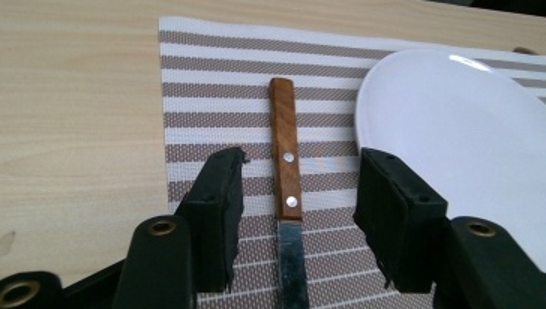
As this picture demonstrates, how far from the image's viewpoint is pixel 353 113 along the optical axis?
231 millimetres

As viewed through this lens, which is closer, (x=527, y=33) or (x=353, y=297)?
(x=353, y=297)

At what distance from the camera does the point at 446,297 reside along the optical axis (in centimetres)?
7.0

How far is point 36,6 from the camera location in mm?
209

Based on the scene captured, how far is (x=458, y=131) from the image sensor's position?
24.3cm

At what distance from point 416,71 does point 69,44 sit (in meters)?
0.24

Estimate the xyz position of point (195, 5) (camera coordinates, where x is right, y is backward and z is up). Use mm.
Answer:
(-59, -248, 113)

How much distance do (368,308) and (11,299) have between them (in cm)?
15.3

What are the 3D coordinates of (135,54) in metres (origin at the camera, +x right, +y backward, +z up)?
(-0.088, -0.209, 0.064)

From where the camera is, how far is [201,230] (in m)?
0.07

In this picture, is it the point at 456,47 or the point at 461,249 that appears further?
the point at 456,47

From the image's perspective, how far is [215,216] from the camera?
0.07 metres

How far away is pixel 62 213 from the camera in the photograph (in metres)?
0.15

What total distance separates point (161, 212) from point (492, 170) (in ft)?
0.74

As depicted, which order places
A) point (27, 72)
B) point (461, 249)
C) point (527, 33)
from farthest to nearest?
point (527, 33)
point (27, 72)
point (461, 249)

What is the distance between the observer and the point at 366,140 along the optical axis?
202 millimetres

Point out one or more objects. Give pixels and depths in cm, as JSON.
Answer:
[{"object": "wooden handle", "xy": [284, 153], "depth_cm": 18.9}, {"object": "white plate", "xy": [474, 137], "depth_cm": 24.4}, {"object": "striped placemat", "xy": [212, 75], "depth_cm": 21.6}]
